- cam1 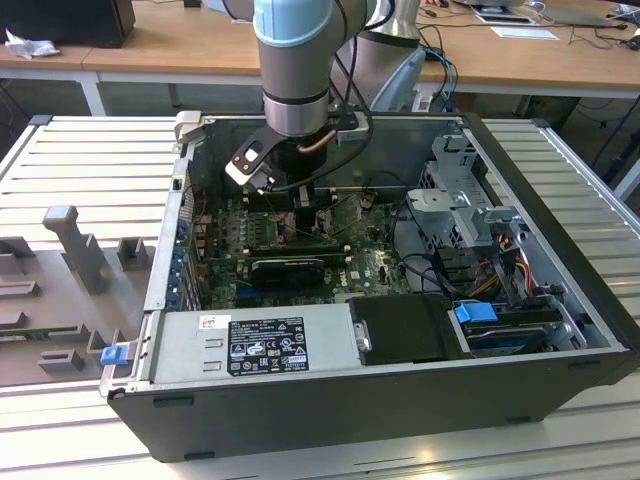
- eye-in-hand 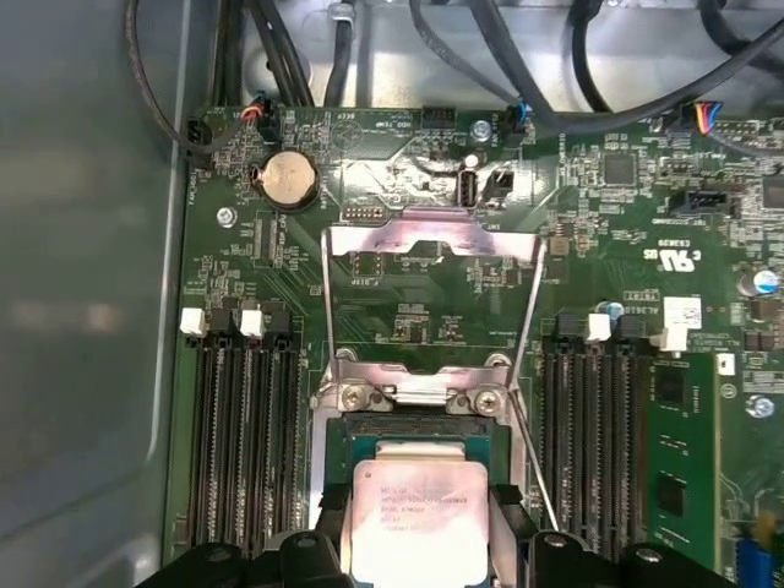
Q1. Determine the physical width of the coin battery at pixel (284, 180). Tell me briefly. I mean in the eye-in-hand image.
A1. The estimated width of the coin battery at pixel (284, 180) is 2.2 cm.

